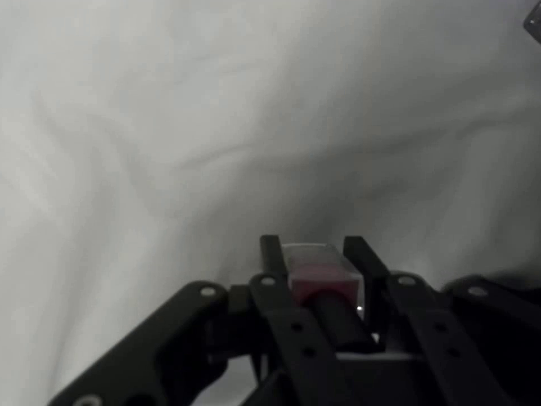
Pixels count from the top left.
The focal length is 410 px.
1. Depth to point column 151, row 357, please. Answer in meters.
about 0.091 m
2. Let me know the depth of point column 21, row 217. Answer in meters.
about 0.222 m
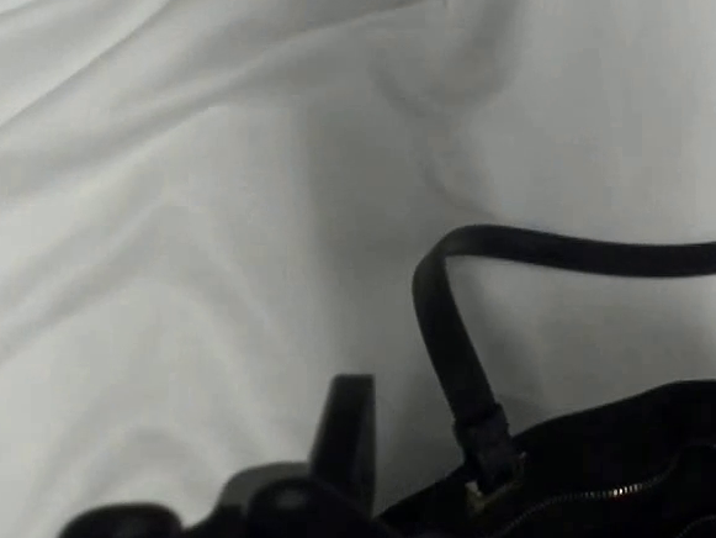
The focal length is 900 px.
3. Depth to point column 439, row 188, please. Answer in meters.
about 0.405 m
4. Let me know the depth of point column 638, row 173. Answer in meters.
about 0.402 m
